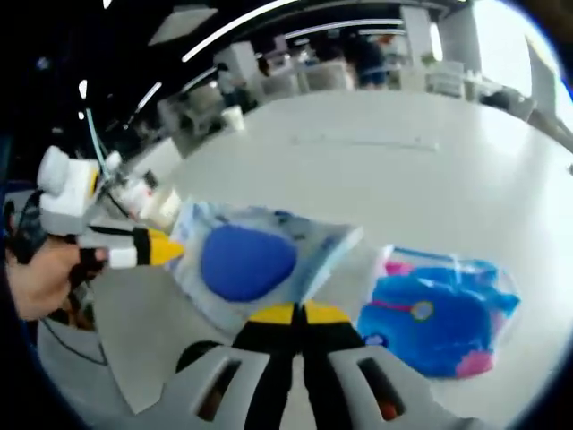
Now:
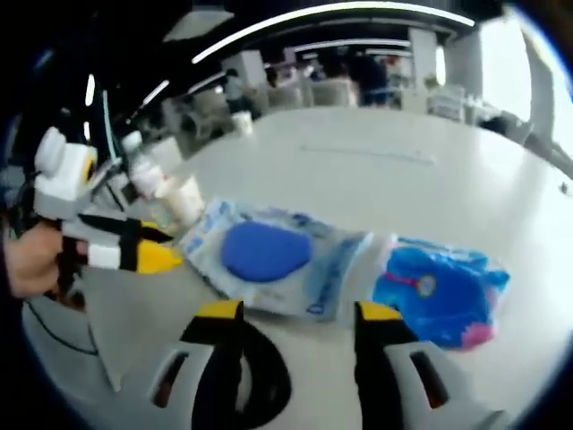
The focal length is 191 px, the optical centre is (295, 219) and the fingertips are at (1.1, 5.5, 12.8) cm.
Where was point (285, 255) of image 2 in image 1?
[265, 265]
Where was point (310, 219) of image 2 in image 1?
[292, 215]
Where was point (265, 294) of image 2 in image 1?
[245, 315]
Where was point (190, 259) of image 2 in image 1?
[173, 275]
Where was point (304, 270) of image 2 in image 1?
[285, 285]
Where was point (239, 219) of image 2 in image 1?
[216, 222]
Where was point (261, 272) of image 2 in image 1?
[242, 289]
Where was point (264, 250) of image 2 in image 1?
[243, 263]
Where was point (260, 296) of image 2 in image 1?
[241, 318]
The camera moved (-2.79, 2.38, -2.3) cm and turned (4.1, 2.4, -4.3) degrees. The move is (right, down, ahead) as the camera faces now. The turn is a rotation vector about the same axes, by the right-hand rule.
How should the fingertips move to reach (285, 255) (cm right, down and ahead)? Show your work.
In image 1: (265, 265)
Lens distortion: small
Corrected for the turn = (265, 265) rotated by (-4.1, -2.4, 4.3) degrees = (252, 277)
Parallax in x = 252 - 285 = -33 px
Pixels from centre = 252 - 295 = -43 px
Depth = (focal length × move right - pixels from centre × move ahead) / parallax = (191 × (-2.79) - (-43) × (-2.3)) / (-33) = (-532.89 - 98.9) / (-33) = -631.79 / (-33) = 19.1 cm
Right of the camera = (x - centre x) × depth / focal length = (285 - 295) × 19.1 / 191 = -1.0 cm
Down from the camera = (y - centre y) × depth / focal length = (255 - 219) × 19.1 / 191 = 3.6 cm
From the fingertips = (right, down, depth) - fingertips = (-1.0, 3.6, 19.1) - (1.1, 5.5, 12.8) = (-2.1, -1.9, 6.3) cm
Would closing now pinch that exact spot? no
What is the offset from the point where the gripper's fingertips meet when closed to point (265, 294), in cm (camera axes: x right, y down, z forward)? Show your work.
In image 1: (245, 315)
Lens distortion: too large to triangulate
Estimated depth ≈ 15.5 cm
Right of the camera ≈ -2.6 cm
Down from the camera ≈ 6.5 cm
From the fingertips = (right, down, depth) - fingertips = (-2.6, 6.5, 15.5) - (1.1, 5.5, 12.8) = (-3.7, 1.0, 2.7) cm
Would closing now pinch that exact spot? no
